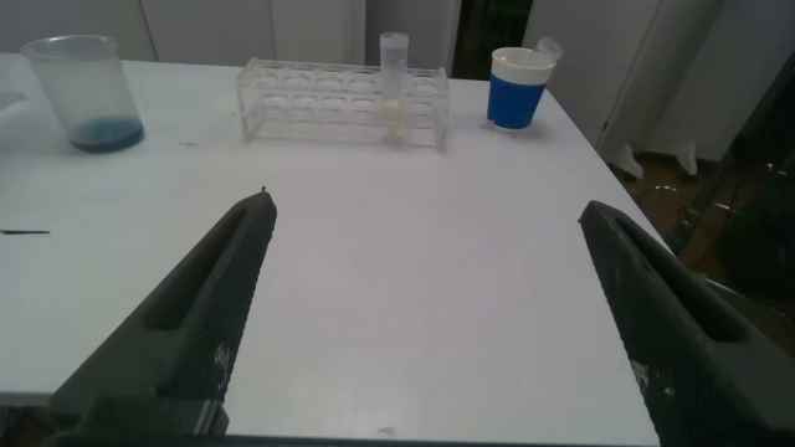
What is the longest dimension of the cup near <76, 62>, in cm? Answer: 12 cm
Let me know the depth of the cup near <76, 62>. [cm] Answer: 38 cm
